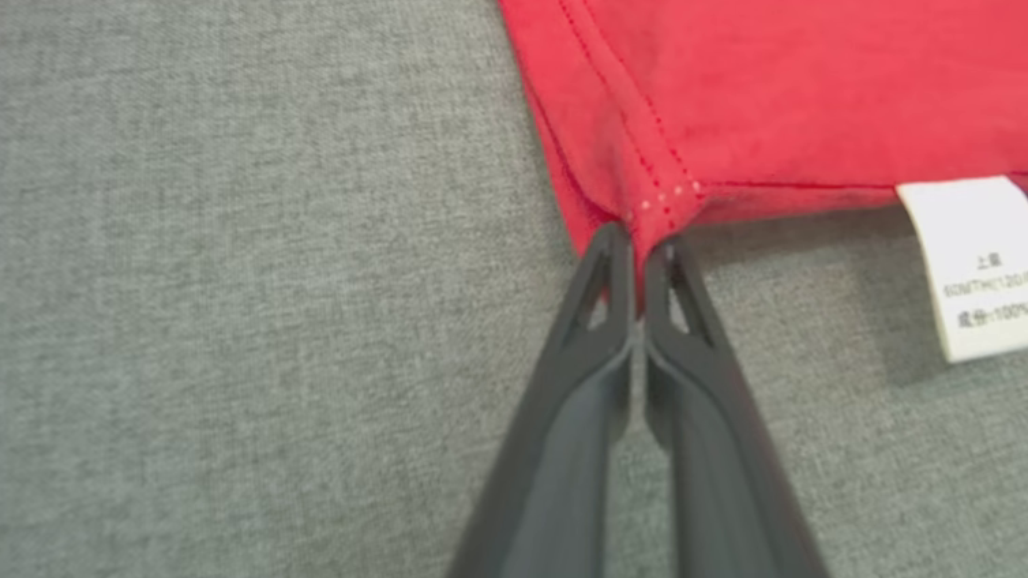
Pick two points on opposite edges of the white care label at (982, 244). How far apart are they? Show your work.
Physical span ~ 3.1 cm
Edge pixels: (964, 180), (1012, 351)
Span in the image = sqrt((1012 - 964)**2 + (351 - 180)**2) = 178 px
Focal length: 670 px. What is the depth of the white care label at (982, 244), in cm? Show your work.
Depth = focal length * physical span / span in the image = 670 * 3.1 / 178 = 11.7 cm
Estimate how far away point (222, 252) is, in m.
0.109
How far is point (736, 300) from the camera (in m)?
0.120
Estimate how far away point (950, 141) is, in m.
0.141
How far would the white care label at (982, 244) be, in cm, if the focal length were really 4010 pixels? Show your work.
Depth = focal length * physical span / span in the image = 4010 * 3.1 / 178 = 69.8 cm
